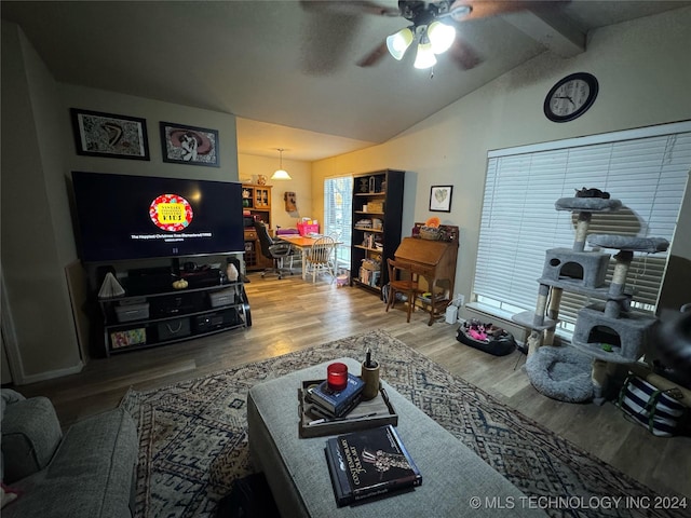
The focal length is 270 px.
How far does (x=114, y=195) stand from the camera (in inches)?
92.2

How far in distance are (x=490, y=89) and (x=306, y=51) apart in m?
1.85

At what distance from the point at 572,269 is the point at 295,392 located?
2.25 metres

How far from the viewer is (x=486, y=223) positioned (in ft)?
9.59

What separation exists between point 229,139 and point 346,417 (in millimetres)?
2939

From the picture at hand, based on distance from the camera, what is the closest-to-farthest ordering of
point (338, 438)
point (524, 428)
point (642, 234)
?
point (338, 438) → point (524, 428) → point (642, 234)

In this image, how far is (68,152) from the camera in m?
2.34

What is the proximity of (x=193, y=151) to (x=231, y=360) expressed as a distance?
211 centimetres

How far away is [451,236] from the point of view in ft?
10.4

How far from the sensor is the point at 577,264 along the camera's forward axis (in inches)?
83.5

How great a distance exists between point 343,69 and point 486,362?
113 inches

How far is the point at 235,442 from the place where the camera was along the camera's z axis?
154cm

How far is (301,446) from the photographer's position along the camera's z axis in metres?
1.05

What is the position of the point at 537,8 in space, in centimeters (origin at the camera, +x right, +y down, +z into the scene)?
(124, -163, 177)

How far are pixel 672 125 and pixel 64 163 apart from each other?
4.54m

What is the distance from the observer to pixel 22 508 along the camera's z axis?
79cm

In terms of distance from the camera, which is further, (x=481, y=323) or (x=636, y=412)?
(x=481, y=323)

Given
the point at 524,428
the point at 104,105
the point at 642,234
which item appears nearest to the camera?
the point at 524,428

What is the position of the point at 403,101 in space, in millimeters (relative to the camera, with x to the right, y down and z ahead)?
(636, -1731, 3016)

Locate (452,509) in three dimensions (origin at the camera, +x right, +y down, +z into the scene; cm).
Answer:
(33, 78, 85)

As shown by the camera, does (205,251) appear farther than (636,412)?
Yes

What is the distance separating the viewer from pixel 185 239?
8.78ft

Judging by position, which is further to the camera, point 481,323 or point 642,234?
point 481,323
